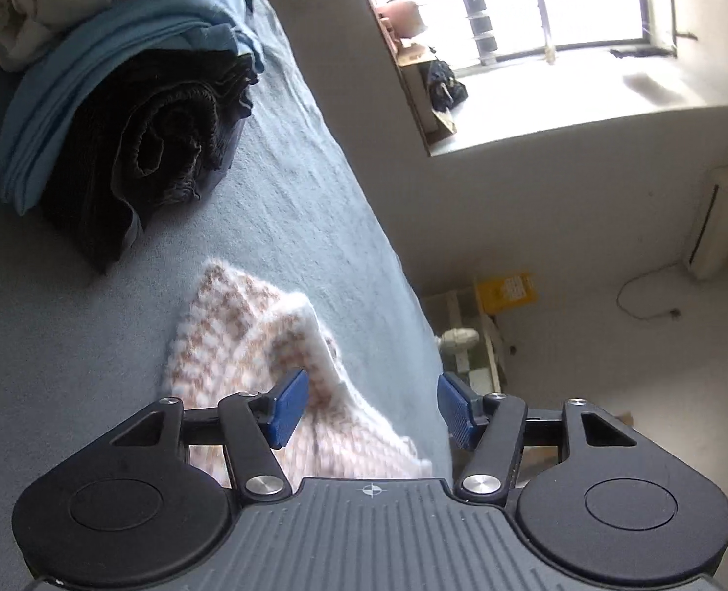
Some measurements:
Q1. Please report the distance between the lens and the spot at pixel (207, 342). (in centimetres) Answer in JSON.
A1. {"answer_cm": 19.2}

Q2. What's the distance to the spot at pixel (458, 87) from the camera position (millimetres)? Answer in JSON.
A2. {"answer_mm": 1514}

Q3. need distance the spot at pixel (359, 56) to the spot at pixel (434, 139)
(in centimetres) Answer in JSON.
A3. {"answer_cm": 51.1}

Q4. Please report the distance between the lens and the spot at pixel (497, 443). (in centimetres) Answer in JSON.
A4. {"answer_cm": 7.5}

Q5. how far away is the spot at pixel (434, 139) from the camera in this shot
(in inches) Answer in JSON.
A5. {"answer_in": 55.7}

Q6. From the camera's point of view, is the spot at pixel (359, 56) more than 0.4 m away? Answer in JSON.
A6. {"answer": true}

